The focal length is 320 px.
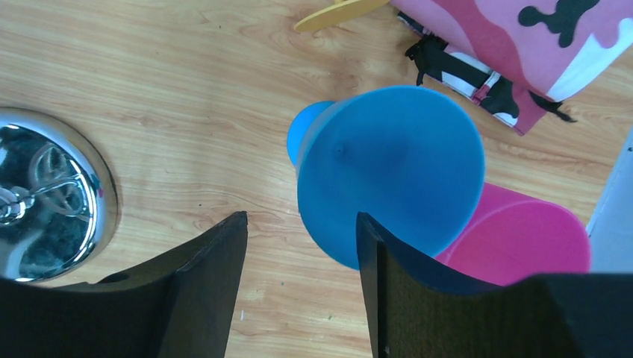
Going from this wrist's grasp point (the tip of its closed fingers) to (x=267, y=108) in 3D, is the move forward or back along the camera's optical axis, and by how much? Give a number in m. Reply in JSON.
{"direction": "forward", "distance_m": 0.134}

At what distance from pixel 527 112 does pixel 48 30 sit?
40.8 cm

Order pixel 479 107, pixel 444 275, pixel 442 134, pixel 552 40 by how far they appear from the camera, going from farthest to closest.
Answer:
pixel 479 107
pixel 552 40
pixel 442 134
pixel 444 275

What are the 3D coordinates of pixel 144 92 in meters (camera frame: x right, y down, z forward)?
(-0.140, -0.070, 0.265)

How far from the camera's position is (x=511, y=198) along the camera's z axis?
0.508ft

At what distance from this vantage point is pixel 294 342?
0.341 metres

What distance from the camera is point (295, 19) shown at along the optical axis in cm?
26.9

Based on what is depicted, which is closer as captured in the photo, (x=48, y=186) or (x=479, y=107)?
(x=48, y=186)

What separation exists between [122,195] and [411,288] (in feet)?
0.937

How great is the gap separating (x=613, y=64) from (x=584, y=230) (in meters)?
0.275

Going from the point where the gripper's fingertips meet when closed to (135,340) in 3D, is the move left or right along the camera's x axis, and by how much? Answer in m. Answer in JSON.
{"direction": "left", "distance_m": 0.027}

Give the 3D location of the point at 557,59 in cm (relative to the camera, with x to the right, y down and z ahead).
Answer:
(18.0, -8.7, 23.4)

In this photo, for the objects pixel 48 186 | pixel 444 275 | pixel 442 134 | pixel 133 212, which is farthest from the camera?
pixel 133 212

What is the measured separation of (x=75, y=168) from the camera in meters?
0.252

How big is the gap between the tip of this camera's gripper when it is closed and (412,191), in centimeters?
6.5

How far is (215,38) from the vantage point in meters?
0.263

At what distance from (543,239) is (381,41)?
0.667 ft

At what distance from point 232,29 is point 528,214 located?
24.7 cm

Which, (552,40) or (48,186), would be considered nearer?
(552,40)

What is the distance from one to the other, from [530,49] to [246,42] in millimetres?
220

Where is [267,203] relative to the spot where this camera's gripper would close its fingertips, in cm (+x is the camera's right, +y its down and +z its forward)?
(-3.7, 0.6, 15.3)

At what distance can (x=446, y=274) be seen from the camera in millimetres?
76

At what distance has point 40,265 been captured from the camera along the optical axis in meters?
0.261

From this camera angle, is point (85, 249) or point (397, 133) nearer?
point (397, 133)

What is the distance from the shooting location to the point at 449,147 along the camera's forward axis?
153 millimetres

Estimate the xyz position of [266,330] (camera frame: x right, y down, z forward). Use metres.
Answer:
(-0.049, 0.160, 0.332)

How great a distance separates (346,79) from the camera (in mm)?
287
